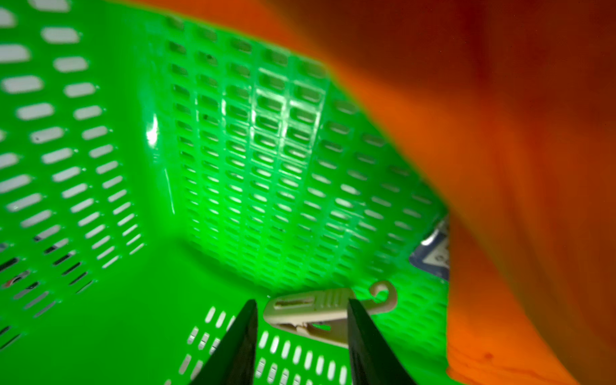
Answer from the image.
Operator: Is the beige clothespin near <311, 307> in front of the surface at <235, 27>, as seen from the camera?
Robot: Nope.
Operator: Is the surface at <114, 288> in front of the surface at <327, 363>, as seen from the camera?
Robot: Yep.
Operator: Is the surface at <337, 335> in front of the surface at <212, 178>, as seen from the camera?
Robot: Nope.
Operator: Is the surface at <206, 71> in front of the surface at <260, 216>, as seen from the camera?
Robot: Yep.
